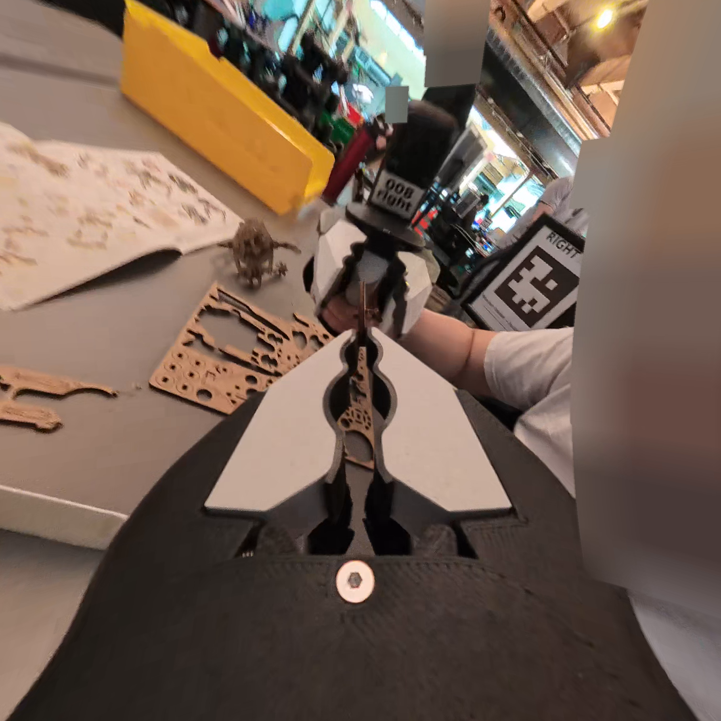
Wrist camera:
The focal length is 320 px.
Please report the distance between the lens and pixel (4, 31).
14.7in
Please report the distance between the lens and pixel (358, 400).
12.6in
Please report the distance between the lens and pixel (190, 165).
17.5in
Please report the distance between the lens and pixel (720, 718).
7.4in
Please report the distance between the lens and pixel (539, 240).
31.3in
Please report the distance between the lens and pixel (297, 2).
179.8in
